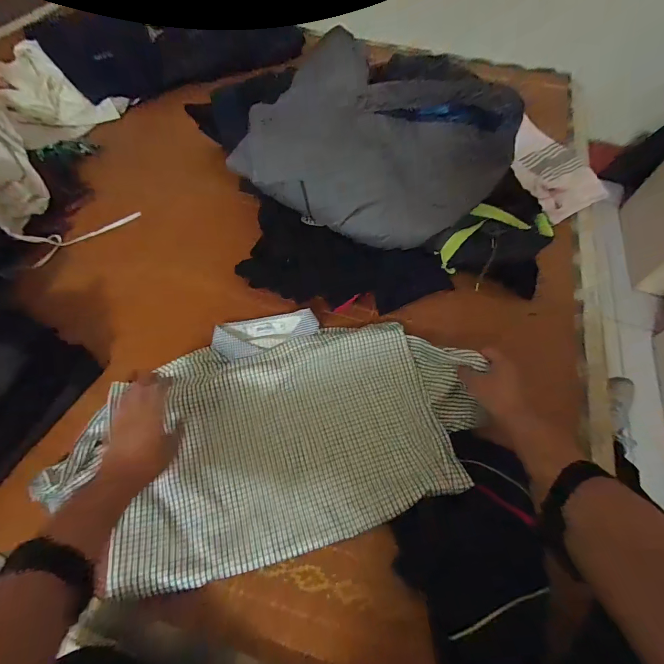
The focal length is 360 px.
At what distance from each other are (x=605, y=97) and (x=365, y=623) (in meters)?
1.913

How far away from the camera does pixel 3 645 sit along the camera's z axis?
0.245m

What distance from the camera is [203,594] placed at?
46.5 centimetres

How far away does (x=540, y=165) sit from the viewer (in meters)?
0.971

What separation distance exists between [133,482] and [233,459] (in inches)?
7.09

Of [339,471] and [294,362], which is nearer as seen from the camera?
[339,471]

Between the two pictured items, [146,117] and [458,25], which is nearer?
[146,117]

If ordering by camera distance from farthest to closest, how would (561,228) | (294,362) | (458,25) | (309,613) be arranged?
(458,25), (561,228), (294,362), (309,613)

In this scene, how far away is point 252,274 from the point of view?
0.771 metres

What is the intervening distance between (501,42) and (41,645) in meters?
2.237

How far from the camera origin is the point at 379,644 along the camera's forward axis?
18.00 inches

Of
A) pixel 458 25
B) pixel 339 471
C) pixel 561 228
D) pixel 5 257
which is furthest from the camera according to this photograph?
pixel 458 25

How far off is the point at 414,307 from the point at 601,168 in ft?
4.470

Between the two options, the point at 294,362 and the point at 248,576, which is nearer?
the point at 248,576

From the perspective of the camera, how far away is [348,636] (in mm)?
461

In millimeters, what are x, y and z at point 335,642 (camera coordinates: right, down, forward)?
(4, 391, 457)

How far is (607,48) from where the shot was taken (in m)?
1.360

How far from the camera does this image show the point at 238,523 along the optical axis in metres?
0.514

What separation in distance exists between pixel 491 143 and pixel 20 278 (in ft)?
3.025

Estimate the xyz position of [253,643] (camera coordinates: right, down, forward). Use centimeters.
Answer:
(-9.7, 38.5, 44.8)

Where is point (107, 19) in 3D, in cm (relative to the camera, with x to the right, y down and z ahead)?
(-59.1, -82.1, 95.5)

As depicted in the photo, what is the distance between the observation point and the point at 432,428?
1.880 ft

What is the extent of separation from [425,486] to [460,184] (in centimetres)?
54.9
